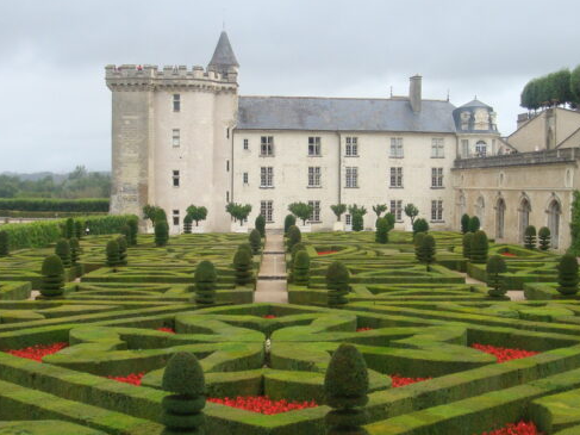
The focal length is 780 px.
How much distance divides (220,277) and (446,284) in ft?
22.6

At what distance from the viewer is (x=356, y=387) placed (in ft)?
28.5

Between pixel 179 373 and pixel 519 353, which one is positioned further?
pixel 519 353

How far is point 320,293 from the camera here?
1972cm

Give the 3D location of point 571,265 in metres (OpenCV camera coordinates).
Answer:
(7.26, 1.23, 19.80)

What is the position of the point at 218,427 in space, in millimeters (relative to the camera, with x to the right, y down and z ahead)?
(-918, 2695, 9990)

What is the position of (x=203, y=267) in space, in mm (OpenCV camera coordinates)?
(-2076, 1196, 18604)

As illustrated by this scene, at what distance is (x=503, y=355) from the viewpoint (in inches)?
562

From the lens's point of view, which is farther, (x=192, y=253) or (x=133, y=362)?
(x=192, y=253)

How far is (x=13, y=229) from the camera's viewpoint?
37296mm

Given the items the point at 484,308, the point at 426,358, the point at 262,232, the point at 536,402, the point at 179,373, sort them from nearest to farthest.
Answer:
the point at 179,373 < the point at 536,402 < the point at 426,358 < the point at 484,308 < the point at 262,232

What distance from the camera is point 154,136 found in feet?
172

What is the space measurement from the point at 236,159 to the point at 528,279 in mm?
33079

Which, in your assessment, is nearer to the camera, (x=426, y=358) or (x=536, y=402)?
(x=536, y=402)

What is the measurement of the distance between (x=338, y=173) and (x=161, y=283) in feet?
108

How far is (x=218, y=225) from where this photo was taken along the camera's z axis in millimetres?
53314

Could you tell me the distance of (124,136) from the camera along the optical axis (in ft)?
172

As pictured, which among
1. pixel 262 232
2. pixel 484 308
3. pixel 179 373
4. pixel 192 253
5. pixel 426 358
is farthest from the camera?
pixel 262 232

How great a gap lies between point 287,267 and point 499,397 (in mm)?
16893

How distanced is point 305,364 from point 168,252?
72.3ft

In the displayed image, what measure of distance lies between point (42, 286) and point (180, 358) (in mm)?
12256

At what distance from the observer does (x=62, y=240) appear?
26.5 m

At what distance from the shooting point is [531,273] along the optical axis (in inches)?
959
